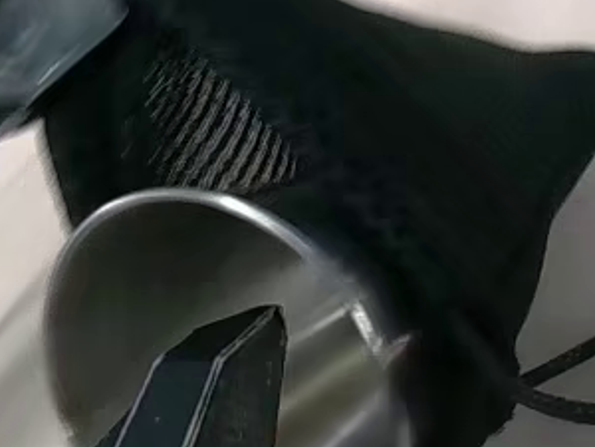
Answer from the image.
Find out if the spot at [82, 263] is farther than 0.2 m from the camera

No.

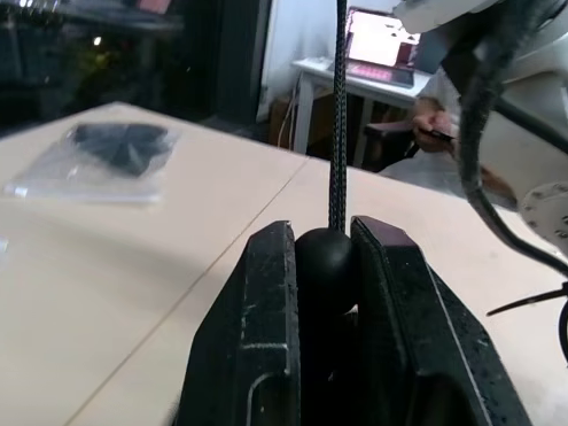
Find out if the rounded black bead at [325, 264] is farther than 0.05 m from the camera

Yes.

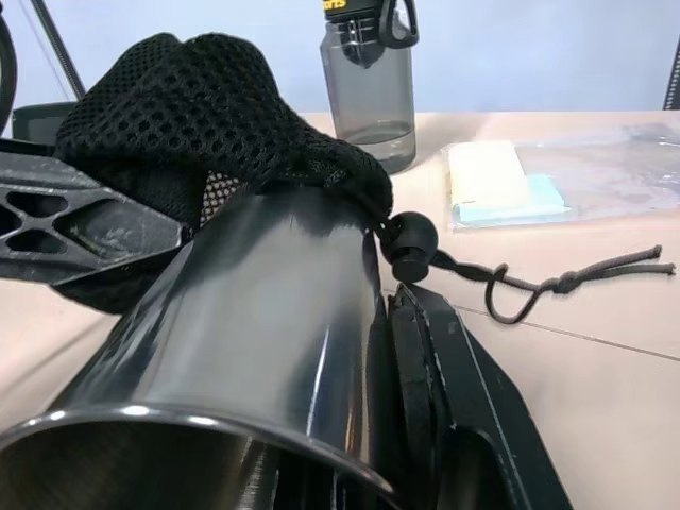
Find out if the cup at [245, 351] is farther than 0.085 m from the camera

No.

